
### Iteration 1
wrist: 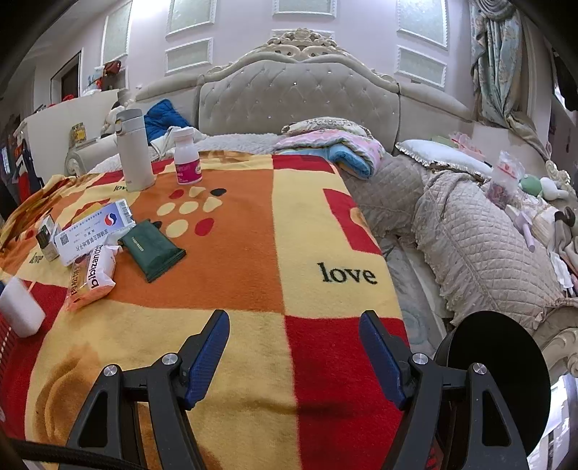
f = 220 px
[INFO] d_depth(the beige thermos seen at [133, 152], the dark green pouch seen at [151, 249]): 10.6 centimeters

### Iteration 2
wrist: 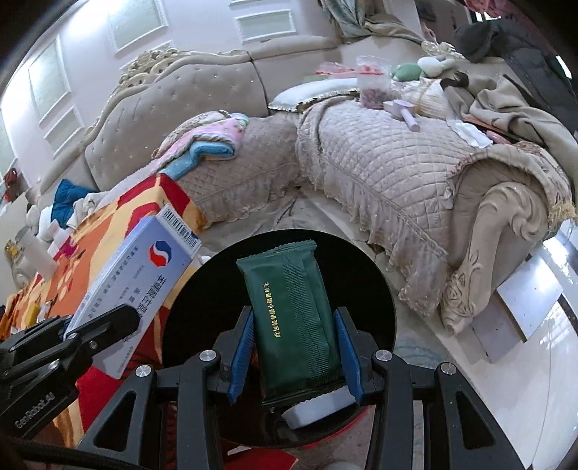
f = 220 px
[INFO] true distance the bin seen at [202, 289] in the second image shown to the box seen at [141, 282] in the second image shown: 10.2 centimeters
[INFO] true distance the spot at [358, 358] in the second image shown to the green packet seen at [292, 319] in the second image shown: 4.3 centimeters
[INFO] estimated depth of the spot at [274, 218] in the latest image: 107.7 centimeters
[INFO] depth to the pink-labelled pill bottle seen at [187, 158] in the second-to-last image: 34.2 centimeters
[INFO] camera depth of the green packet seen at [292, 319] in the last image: 11.1 centimeters
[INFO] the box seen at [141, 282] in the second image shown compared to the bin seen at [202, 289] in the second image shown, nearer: the box
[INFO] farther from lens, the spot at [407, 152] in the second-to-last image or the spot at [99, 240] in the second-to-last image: the spot at [407, 152] in the second-to-last image
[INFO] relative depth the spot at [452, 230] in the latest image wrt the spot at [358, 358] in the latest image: 32.7 centimeters
